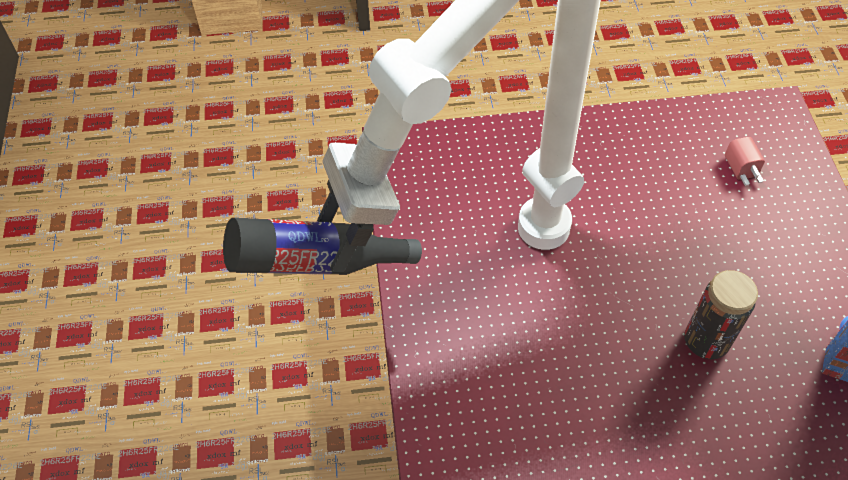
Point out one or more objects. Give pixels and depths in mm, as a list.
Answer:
- bottle (305, 247): 987 mm

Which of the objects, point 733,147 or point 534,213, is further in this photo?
point 733,147

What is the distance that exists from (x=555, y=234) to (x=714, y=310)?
0.256m

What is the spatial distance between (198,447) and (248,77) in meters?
1.031

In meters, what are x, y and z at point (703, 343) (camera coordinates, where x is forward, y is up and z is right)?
(1.168, -0.135, 0.363)

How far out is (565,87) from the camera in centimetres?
103.7

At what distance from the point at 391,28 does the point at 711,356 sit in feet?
5.190

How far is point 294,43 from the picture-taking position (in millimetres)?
2471

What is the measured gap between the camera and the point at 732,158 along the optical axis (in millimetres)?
1361

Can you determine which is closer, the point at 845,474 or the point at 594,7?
the point at 594,7

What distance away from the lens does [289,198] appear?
7.134 ft

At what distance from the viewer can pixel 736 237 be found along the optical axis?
1.309 metres

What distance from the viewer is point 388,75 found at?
86.6 centimetres

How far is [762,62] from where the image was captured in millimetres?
2419

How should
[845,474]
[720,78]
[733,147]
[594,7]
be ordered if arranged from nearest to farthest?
[594,7] < [845,474] < [733,147] < [720,78]

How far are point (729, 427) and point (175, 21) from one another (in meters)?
1.951

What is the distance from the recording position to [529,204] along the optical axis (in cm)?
130.1

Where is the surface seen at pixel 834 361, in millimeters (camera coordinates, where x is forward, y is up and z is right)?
(1155, -156, 527)
